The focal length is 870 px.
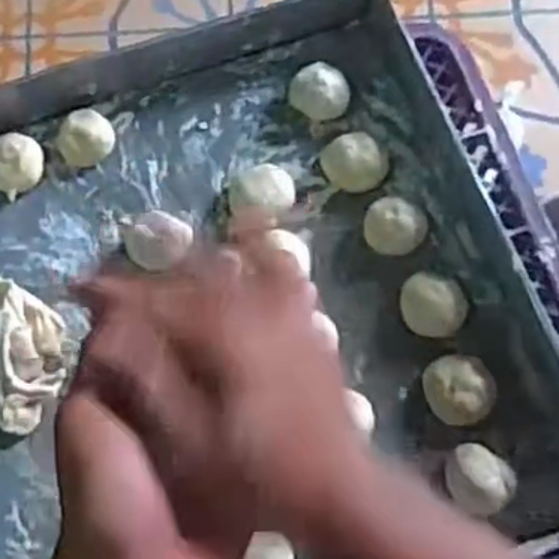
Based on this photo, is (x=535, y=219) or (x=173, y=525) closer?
(x=173, y=525)

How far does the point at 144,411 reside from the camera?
328 millimetres

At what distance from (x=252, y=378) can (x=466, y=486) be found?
13.27 inches

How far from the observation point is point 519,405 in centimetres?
65.3

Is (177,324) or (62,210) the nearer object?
(177,324)

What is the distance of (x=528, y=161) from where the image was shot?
1033mm

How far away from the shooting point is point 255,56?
0.724 m

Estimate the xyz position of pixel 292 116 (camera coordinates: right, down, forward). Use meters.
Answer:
(0.011, -0.135, 0.722)

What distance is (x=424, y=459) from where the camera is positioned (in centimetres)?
63.5

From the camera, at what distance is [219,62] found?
72.1cm

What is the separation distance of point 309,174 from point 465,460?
0.249m

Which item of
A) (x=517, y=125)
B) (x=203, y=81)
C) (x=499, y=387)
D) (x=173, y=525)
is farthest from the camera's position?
(x=517, y=125)

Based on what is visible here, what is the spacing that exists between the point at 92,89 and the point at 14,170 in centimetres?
9.4

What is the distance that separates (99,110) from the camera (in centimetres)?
70.7

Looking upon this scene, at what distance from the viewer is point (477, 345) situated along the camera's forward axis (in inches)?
25.83

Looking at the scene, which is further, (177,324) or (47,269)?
(47,269)

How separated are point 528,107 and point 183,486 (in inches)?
33.08

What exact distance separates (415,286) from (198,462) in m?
0.374

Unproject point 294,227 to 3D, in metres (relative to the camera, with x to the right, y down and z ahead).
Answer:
(0.011, -0.041, 0.686)

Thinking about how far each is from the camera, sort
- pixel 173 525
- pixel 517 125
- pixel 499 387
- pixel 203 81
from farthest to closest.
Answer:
pixel 517 125 → pixel 203 81 → pixel 499 387 → pixel 173 525

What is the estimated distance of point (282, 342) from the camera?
35.0cm

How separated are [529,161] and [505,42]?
0.540 feet

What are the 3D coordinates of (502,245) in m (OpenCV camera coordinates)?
(0.161, -0.025, 0.648)
